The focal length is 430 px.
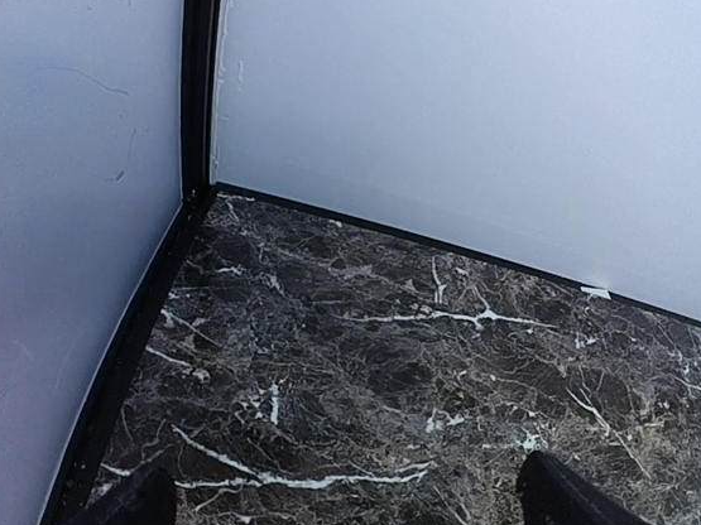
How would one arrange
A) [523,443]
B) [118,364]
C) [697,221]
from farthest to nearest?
[697,221], [523,443], [118,364]

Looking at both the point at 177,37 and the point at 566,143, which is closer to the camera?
the point at 177,37

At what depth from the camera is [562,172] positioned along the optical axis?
1.570 feet

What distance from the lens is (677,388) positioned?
0.50 m

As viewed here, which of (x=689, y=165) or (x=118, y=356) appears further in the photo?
(x=689, y=165)

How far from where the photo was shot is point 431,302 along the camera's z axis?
0.49 m

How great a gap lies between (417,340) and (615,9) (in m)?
0.41

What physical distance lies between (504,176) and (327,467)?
1.241 ft

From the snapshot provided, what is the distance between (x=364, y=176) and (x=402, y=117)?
0.09 m

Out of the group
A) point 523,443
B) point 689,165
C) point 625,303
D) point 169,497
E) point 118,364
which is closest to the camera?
point 169,497

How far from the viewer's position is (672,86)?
0.37m

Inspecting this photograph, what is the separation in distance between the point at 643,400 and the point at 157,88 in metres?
0.69

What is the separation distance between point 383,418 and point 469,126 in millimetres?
321

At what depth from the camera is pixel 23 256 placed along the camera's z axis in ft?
0.75

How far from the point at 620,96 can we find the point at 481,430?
391 mm

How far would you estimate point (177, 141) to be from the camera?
472mm

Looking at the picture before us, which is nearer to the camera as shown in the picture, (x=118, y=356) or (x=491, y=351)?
(x=118, y=356)

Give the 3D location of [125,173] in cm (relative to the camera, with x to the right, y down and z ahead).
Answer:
(-20.8, -8.2, 35.9)

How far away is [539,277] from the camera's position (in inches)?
22.29

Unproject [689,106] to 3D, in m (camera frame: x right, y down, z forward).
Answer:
(0.400, -0.182, 0.379)

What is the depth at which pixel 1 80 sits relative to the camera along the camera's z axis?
0.539 ft

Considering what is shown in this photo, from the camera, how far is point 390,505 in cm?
33.3

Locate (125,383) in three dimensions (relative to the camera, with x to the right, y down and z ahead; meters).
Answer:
(-0.202, 0.109, 0.346)
